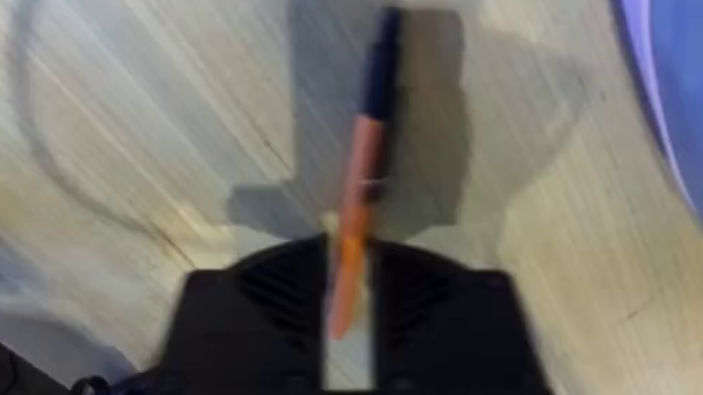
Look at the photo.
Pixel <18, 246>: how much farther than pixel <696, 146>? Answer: 69 mm
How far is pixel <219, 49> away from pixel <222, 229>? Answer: 74 mm
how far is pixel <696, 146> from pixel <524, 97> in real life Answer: 52 mm
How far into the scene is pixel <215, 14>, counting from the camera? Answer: 155 mm
